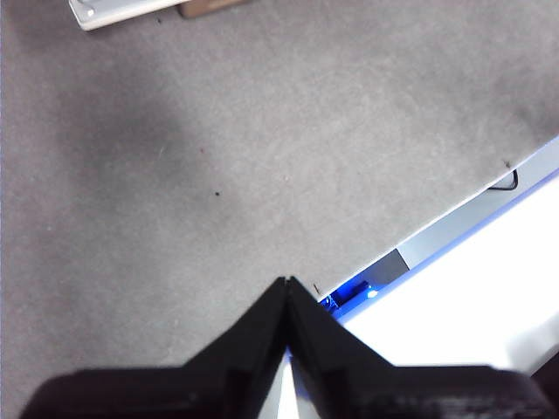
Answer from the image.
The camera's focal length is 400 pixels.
**Depth-wise, the spot at pixel (x=26, y=229) or the spot at pixel (x=272, y=81): which comes first? Return JSON.**
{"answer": "spot at pixel (x=26, y=229)"}

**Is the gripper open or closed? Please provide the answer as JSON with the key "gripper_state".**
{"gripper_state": "closed"}

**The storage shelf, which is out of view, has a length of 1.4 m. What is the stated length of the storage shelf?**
1.4 m

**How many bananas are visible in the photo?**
None are visible

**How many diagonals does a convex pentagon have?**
A convex pentagon has five diagonals.

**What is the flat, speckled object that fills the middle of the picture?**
It is a grey-brown tabletop.

**depth from camera for the table seen at (x=263, y=148)
In cm, please. Return JSON.**
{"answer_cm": 32.2}

